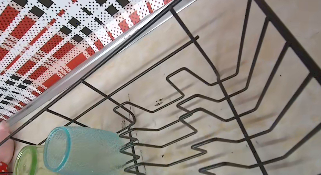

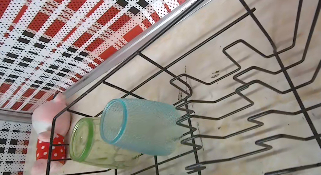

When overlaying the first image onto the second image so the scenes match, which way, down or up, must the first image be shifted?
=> Up
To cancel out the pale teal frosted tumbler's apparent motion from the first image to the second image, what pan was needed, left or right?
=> Right
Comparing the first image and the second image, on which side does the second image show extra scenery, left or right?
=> Left
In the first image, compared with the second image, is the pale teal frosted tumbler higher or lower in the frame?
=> Lower
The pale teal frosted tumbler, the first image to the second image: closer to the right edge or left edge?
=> Right edge
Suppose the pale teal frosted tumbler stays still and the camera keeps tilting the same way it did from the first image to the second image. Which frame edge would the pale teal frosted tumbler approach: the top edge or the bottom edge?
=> The top edge
